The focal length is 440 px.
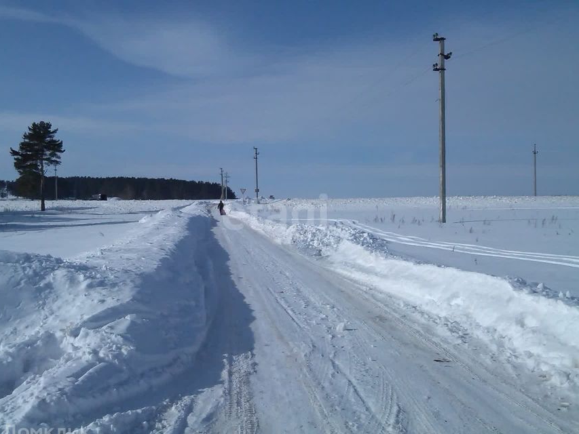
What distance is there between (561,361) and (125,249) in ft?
35.3

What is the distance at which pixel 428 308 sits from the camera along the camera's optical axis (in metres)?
8.52

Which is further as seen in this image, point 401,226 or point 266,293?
point 401,226

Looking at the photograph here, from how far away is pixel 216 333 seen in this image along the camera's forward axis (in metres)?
7.15

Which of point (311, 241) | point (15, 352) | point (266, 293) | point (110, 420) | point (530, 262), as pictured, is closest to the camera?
point (110, 420)

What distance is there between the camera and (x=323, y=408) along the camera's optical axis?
15.3ft

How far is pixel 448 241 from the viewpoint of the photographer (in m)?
17.6

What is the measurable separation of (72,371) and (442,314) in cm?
612

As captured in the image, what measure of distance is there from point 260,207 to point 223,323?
47379 millimetres

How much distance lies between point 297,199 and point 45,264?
72546 millimetres

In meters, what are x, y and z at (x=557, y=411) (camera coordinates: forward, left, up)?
(4.62, -2.76, -2.00)

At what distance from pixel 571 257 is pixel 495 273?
4221 mm

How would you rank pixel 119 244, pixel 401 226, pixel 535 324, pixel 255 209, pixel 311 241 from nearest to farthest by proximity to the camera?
pixel 535 324
pixel 119 244
pixel 311 241
pixel 401 226
pixel 255 209

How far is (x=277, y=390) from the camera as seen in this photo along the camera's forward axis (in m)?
5.05

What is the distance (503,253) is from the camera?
13604mm

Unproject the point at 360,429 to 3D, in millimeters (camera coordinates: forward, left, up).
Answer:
(4250, -683, -2042)

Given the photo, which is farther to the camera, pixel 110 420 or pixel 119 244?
pixel 119 244

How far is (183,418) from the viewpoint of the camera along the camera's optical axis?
4437 mm

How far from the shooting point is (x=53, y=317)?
634 cm

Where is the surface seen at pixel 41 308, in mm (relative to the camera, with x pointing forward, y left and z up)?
(6629, 3794, -1399)

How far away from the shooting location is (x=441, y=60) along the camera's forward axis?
2347 cm

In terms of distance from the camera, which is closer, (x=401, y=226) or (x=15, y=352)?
(x=15, y=352)

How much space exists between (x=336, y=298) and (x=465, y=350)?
138 inches
